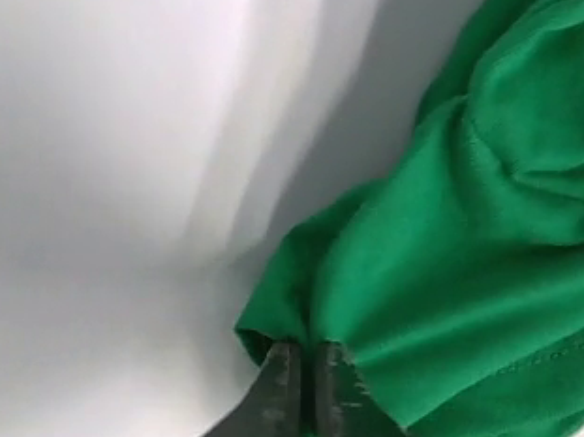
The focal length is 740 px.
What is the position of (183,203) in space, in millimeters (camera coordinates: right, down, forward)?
(-22, -3, 150)

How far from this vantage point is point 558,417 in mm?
171

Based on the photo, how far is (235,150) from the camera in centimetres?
15.3

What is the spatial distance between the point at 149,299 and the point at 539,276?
85mm

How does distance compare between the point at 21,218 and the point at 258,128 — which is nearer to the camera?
the point at 21,218

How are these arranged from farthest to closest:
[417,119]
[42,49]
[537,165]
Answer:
1. [417,119]
2. [537,165]
3. [42,49]

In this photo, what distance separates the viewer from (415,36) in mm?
169

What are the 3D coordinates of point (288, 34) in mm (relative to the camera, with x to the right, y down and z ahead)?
(-1, -37, 153)

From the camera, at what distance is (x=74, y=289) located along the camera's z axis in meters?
0.143

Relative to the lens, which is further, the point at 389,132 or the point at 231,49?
the point at 389,132

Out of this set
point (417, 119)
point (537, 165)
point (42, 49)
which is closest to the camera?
point (42, 49)

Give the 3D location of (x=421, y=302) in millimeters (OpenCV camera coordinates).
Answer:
(29, 19, 160)

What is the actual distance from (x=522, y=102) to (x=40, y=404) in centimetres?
11.6

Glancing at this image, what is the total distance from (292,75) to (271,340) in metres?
0.056

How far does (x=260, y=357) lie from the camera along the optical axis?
0.520 ft

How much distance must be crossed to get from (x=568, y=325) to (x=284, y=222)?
0.223 ft

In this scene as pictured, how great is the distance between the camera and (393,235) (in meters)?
0.156

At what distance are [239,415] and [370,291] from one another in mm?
60

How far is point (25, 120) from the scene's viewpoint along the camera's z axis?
0.131 metres

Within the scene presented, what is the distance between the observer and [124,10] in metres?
0.135

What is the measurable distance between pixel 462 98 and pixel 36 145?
8.6 cm

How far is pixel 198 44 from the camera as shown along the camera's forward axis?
14.3 cm

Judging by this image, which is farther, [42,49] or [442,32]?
[442,32]
